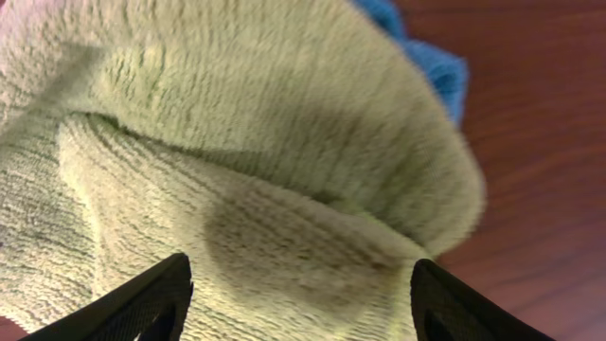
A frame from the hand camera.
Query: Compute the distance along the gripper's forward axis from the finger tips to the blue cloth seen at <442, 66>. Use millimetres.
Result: Looks like 57mm.
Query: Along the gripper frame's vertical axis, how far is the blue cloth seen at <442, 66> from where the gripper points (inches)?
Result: In the tool frame, the vertical correction needed to align with the blue cloth seen at <442, 66> is 2.3in up.
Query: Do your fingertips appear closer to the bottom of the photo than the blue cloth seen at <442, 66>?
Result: Yes.
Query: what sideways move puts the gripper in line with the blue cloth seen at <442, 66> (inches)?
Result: Roughly 2.2in right for the blue cloth seen at <442, 66>.
